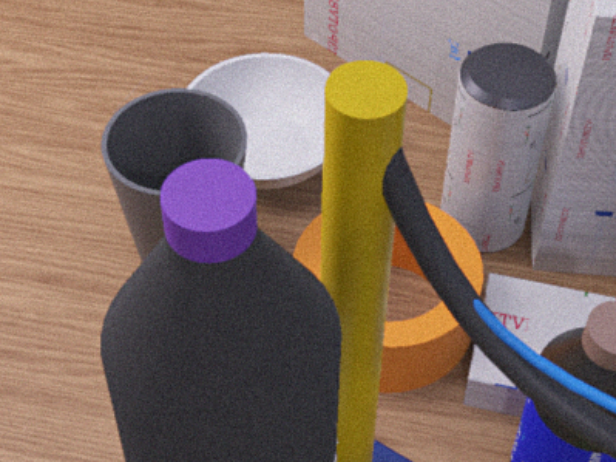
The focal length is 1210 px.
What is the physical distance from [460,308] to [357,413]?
119mm

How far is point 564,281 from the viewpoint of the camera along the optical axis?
743 mm

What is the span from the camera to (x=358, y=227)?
45.8cm

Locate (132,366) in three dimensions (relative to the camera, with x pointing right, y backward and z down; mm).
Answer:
(-61, -413, 47)

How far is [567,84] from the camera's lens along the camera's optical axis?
0.663 m

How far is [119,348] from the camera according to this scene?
1.374ft

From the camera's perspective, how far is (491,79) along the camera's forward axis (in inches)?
26.08

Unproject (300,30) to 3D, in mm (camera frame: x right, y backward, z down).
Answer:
(-6, -886, -148)

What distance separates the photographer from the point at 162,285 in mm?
396

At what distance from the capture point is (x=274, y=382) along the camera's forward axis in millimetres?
408

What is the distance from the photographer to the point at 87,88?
2.779 ft
